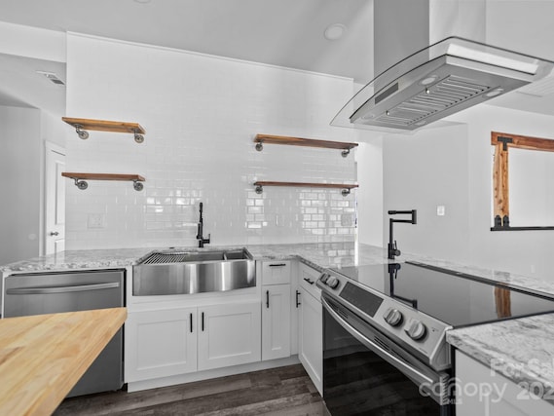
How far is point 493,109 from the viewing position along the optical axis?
3.88 m

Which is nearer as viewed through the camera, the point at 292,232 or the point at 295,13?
the point at 295,13

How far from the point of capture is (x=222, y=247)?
2464 millimetres

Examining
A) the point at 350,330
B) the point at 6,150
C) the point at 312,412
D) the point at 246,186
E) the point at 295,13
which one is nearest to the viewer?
the point at 350,330

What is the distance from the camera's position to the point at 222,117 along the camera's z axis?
105 inches

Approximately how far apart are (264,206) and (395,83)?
1.69 metres

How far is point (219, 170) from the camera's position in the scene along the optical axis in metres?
2.63

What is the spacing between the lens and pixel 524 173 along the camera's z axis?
410cm

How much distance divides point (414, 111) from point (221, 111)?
1.77m

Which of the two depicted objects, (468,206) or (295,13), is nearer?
(295,13)

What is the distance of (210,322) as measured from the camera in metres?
1.89

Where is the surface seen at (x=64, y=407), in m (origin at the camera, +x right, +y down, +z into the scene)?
(-1.32, 1.25, 1.70)

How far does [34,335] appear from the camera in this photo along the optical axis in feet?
2.12

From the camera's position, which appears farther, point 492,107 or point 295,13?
point 492,107

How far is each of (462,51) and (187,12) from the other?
1956 millimetres

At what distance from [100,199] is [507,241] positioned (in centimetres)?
510

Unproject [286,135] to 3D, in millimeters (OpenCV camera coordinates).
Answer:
(103, -756, 2829)

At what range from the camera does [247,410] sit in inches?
65.6

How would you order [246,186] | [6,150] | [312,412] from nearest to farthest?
[312,412] → [246,186] → [6,150]

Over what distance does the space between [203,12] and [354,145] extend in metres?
1.77

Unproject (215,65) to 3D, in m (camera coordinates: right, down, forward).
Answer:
(-0.60, -1.40, 2.66)

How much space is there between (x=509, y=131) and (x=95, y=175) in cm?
530

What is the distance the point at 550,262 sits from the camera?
3997 mm
